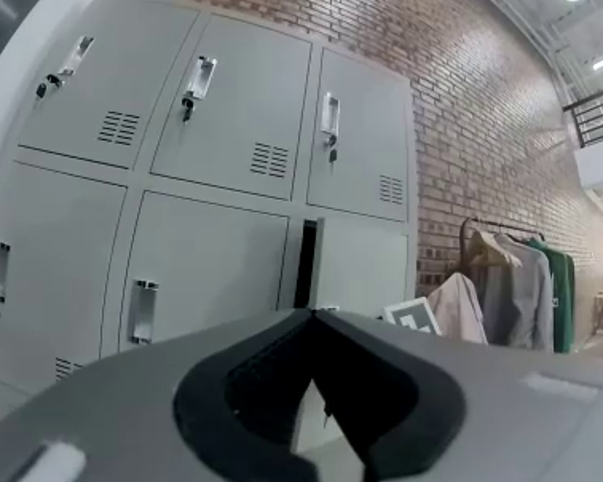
the camera and the spot at (x=232, y=83) less than 300 millimeters apart? Return a boolean.
false
Given the spot at (x=208, y=110) and the spot at (x=421, y=161), return the one farther from the camera.
spot at (x=421, y=161)
Can you tell me which is farther away, the spot at (x=181, y=122) or the spot at (x=511, y=268)?
spot at (x=511, y=268)
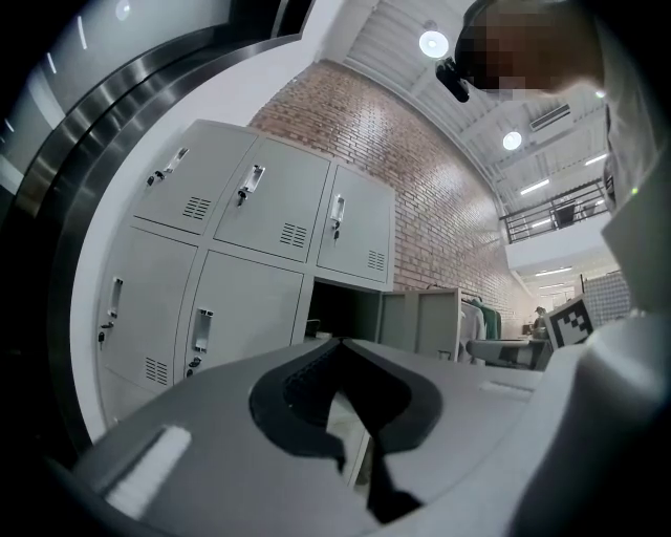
the camera and the spot at (x=228, y=194) less than 800 millimeters apart? Return a boolean.
true
Given the spot at (x=311, y=221) and the spot at (x=237, y=215), return the one farther from the camera.
spot at (x=311, y=221)
Can you tell me which is farther away, the spot at (x=302, y=262) or the spot at (x=356, y=228)?
spot at (x=356, y=228)
